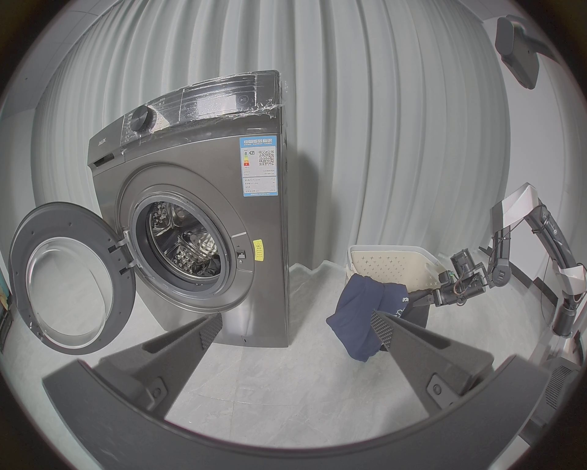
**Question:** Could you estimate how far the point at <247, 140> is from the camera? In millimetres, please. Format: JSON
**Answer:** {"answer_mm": 249}

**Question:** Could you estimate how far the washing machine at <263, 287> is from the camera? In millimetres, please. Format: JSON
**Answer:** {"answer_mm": 397}

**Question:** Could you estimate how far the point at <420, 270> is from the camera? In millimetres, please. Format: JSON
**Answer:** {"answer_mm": 586}

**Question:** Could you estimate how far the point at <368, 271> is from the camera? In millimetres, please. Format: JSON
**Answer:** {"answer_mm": 667}

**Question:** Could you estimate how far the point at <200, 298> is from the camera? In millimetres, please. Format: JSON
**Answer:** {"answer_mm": 426}

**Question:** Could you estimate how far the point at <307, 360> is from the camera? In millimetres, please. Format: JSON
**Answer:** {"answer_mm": 514}

